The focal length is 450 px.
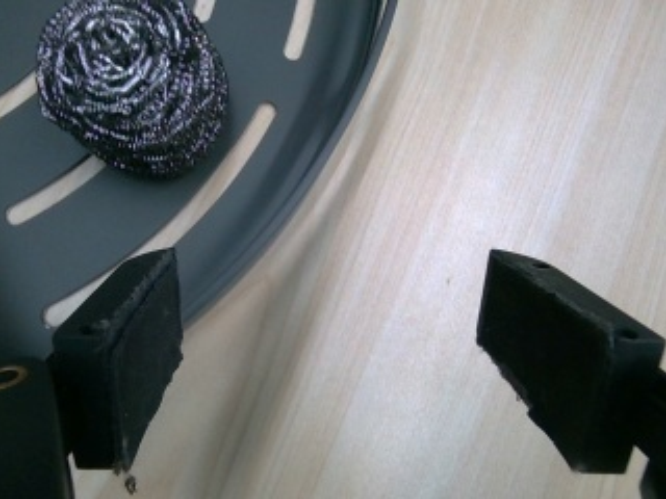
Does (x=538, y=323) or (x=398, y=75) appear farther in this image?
(x=398, y=75)

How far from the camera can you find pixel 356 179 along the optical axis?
0.183 metres

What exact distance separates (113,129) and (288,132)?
0.069 m

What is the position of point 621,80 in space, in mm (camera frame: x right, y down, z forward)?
(127, -75, 211)

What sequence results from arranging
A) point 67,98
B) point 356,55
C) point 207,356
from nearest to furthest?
point 67,98 → point 207,356 → point 356,55

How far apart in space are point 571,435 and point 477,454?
0.113 meters

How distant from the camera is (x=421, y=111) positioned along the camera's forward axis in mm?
192

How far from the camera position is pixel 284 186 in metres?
0.176

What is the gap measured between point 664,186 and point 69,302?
9.79 inches

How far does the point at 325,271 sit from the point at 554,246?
9.6 cm

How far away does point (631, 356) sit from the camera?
0.230ft

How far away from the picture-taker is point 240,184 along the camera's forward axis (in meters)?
0.174

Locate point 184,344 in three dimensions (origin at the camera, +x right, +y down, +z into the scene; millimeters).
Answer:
(-55, 35, 163)

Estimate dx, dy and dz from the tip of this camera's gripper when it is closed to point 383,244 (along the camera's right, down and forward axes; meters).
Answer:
(0.021, -0.010, 0.068)

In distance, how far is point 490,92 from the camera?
0.199 metres

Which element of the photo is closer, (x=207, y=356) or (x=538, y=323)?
(x=538, y=323)

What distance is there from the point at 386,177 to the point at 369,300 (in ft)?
0.164

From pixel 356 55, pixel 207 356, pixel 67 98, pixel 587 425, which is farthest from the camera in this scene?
pixel 356 55

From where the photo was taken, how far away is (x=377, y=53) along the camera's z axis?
17.2 centimetres

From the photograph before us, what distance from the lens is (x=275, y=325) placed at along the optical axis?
170mm

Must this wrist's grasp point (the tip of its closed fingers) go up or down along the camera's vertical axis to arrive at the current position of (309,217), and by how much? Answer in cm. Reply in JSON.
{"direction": "up", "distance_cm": 2.0}

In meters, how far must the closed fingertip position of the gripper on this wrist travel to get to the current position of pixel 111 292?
0.054

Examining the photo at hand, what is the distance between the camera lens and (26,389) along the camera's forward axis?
58 mm

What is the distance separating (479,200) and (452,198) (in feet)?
0.038

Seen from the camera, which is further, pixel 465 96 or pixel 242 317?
pixel 465 96

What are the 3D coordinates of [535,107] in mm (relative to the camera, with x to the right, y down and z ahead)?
(86, -61, 201)

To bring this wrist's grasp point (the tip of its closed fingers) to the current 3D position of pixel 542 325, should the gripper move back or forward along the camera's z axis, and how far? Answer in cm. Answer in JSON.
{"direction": "back", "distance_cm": 3.0}
